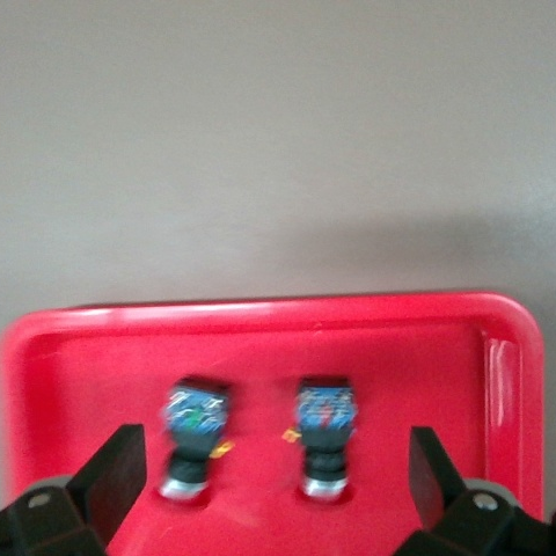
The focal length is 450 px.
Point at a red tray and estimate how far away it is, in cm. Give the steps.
Location: (447, 361)
Endpoints: (4, 440), (542, 418)
Size in the image = sqrt((542 - 4)^2 + (440 - 418)^2) = 538 px
Physical size ≈ 33.1 cm
Distance = focal length * physical size / size in the image = 450 * 33.1 / 538 = 27.7 cm
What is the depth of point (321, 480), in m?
0.27
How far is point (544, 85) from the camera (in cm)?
28.2
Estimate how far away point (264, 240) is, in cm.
29.4
